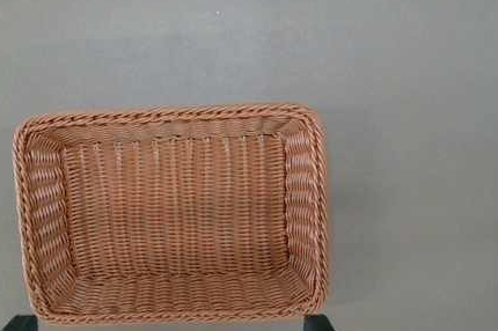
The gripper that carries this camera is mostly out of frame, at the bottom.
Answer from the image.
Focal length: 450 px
1. What's the distance from the claw tips to the brown basket at (165, 214)? (Unit: cm) Tell me briefly.
About 39.3 cm from the brown basket at (165, 214).
